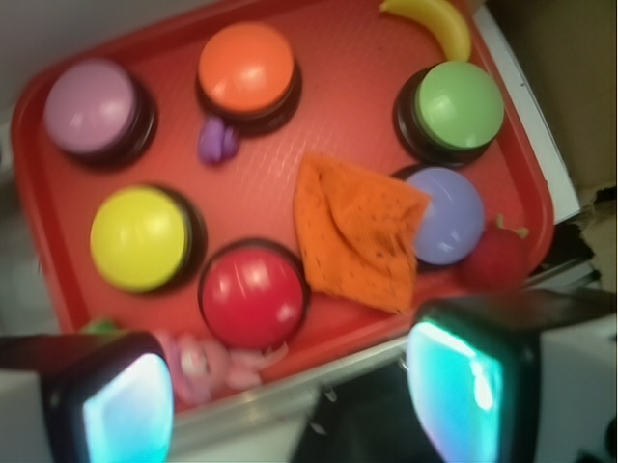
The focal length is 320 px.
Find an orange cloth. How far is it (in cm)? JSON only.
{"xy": [357, 216], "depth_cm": 22.4}
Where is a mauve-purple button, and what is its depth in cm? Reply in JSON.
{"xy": [91, 105], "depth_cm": 22.8}
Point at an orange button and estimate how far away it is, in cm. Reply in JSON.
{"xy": [245, 68], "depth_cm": 22.8}
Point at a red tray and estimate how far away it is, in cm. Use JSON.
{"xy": [357, 53], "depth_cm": 26.9}
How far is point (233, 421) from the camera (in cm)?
24.4
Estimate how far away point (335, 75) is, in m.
0.268
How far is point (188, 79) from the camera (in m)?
0.264
